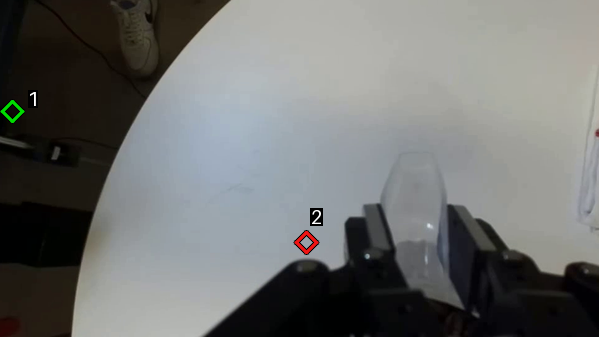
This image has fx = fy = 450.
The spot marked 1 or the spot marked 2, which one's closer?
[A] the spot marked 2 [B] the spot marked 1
A
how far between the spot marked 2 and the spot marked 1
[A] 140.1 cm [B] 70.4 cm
A
